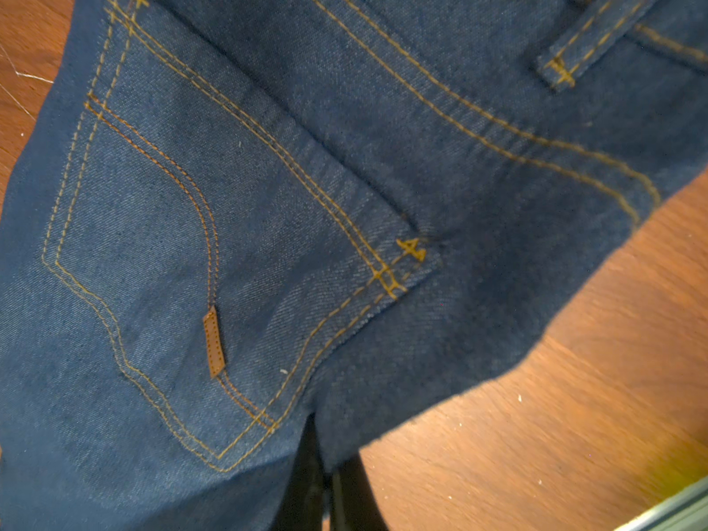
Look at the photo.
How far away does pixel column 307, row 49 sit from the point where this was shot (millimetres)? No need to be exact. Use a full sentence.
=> The z-distance from the camera to pixel column 307, row 49 is 109 mm.
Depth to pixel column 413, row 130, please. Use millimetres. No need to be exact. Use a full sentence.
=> Pixel column 413, row 130 lies at roughly 106 mm from the camera.
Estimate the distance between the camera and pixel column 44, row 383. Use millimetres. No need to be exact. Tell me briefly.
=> The scene depth at pixel column 44, row 383 is 180 mm.
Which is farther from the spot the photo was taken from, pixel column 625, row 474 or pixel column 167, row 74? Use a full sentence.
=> Between pixel column 167, row 74 and pixel column 625, row 474, the one that lies farther from the camera is pixel column 625, row 474.
